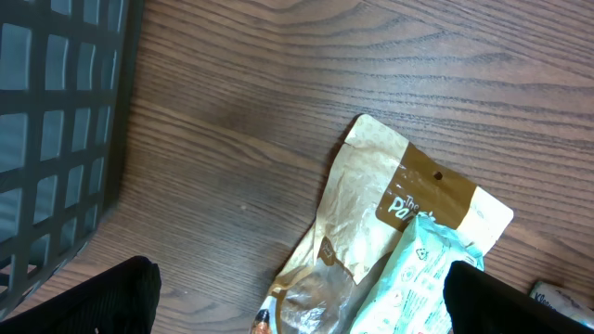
Relative to the gripper in the camera image, which side does the teal packet seen at column 403, row 307 leave unoccupied, right or left?
Answer:
left
Seen from the camera, would moving rightward make the gripper's sideways miss of the shiny crinkled plastic wrapper seen at column 388, row 185 worse?
Answer:
no
